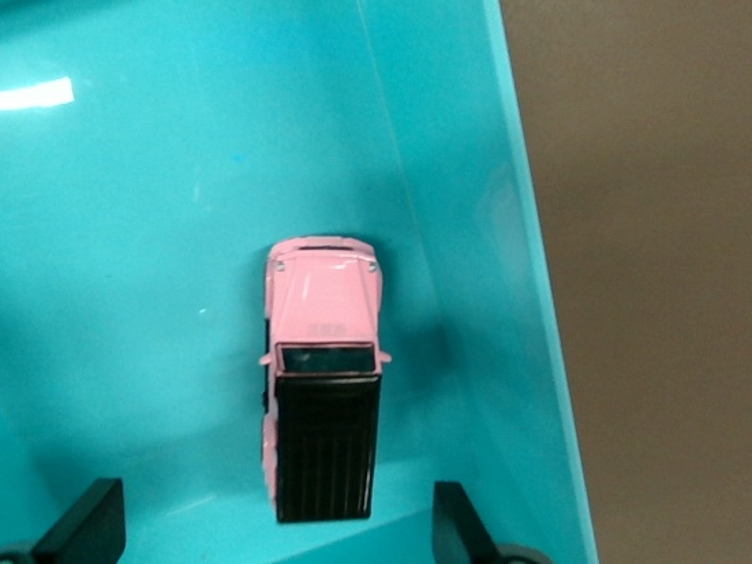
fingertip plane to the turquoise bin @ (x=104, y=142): 0.075 metres
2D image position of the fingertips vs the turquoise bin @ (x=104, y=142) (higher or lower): lower
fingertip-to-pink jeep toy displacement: 0.013 metres right / 0.028 metres up / 0.063 metres forward
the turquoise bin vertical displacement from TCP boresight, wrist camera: 0.119 metres up
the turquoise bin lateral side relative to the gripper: left
